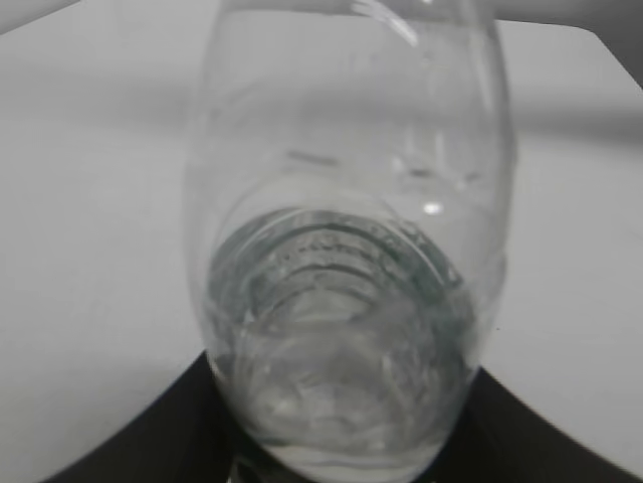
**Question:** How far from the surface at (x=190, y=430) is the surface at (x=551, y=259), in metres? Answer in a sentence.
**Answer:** Measured in 3D, the distance from the surface at (x=551, y=259) to the surface at (x=190, y=430) is 0.209 metres.

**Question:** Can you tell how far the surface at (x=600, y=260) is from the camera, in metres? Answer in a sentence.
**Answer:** In camera coordinates, the surface at (x=600, y=260) has a depth of 0.247 metres.

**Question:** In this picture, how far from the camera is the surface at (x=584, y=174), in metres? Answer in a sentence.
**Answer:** Measured from the camera, the surface at (x=584, y=174) is 0.308 metres away.

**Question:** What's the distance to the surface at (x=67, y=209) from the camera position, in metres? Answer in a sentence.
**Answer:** Relative to the camera, the surface at (x=67, y=209) sits at a depth of 0.230 metres.

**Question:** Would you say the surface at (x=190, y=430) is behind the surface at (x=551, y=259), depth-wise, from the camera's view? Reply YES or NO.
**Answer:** NO.

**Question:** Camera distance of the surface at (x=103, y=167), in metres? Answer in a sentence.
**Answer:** From the viewpoint of this photo, the surface at (x=103, y=167) is 0.259 metres away.

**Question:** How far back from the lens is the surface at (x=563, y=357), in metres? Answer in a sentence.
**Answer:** The estimated depth of the surface at (x=563, y=357) from the camera is 0.196 metres.

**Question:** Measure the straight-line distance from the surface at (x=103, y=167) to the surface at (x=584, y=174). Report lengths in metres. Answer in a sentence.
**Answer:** The surface at (x=584, y=174) lies at a distance from the surface at (x=103, y=167) of about 0.280 metres.

